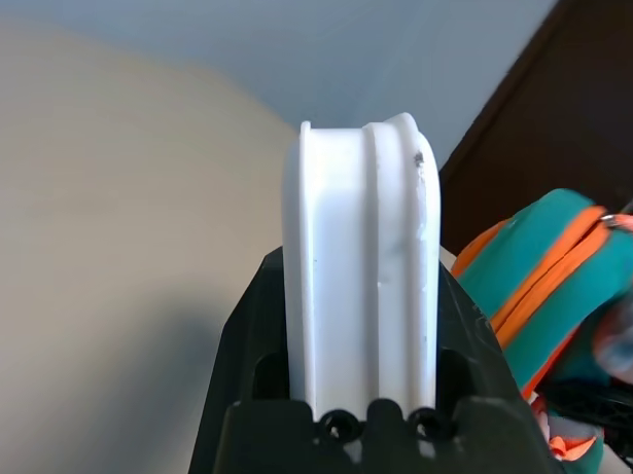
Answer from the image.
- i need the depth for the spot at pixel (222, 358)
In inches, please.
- 3.1 in
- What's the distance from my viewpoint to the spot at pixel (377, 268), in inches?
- 3.1 in
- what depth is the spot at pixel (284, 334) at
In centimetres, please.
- 8.5 cm
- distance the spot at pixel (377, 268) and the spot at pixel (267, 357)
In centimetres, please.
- 2.8 cm
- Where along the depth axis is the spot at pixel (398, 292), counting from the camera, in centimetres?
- 7.8 cm
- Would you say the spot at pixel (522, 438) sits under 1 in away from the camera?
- No
